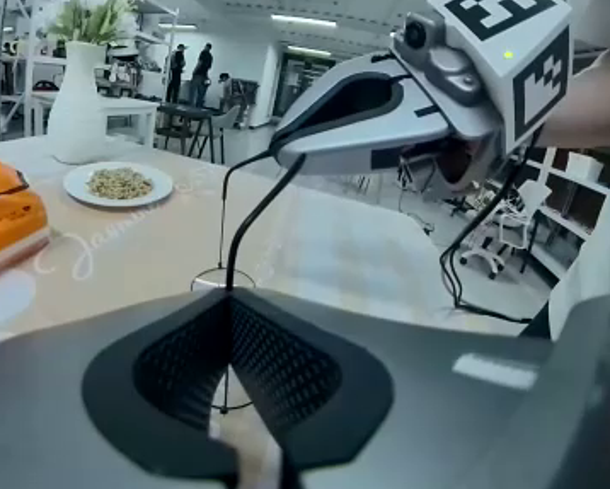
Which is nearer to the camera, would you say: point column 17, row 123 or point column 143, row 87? point column 17, row 123
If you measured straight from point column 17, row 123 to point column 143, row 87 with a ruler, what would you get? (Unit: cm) 155 cm
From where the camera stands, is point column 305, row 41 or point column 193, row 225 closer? point column 193, row 225
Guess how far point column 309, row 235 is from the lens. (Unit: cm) 34 cm
